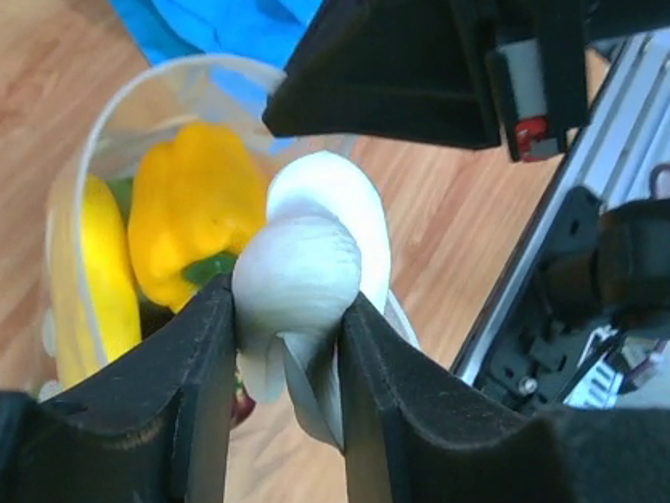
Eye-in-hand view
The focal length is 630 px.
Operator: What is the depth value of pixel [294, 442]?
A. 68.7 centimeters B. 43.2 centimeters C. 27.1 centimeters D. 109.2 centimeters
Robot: B. 43.2 centimeters
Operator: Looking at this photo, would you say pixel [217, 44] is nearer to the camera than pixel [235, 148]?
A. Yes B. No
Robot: B. No
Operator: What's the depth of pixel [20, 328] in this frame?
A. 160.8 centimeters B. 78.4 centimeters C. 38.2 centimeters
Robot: C. 38.2 centimeters
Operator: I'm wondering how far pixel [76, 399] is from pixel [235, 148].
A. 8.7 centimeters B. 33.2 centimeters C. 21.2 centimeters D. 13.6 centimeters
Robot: C. 21.2 centimeters
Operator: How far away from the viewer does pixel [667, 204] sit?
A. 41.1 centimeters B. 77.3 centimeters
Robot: A. 41.1 centimeters
